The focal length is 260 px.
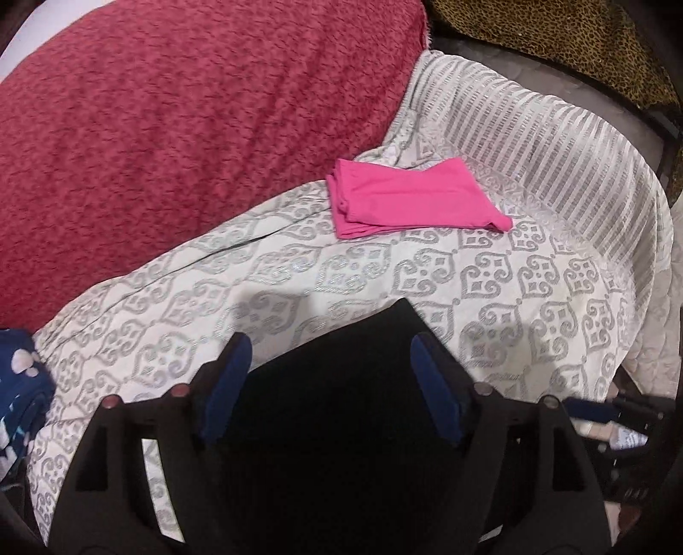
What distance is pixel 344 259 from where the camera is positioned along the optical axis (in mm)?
331

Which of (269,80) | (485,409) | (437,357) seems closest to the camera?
(485,409)

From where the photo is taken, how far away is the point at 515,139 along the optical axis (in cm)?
34.8

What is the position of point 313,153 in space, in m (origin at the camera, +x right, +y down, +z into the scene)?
(-0.033, -0.206, 0.420)

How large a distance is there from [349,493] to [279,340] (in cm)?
17.5

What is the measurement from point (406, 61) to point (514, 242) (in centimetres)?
42.5

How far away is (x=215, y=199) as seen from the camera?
36.9 cm

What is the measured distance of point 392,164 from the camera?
0.475 meters

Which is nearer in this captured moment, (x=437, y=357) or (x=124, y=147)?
(x=437, y=357)

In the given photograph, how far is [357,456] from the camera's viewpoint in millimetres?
158

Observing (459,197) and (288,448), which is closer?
(288,448)

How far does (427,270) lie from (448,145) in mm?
318

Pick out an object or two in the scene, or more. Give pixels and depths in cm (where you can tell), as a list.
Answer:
- blue printed garment (16, 384)
- red textured blanket (192, 119): 28.4 cm
- leopard-print cloth (555, 38)
- bedspread (512, 278): 27.7 cm
- black pants (337, 405): 19.0 cm

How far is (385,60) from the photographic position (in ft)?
1.264

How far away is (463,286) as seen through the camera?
0.279 metres

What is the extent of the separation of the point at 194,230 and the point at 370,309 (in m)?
0.295

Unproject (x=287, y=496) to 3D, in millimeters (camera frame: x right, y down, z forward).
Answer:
(-32, 162, 137)

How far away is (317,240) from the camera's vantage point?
1.199 feet
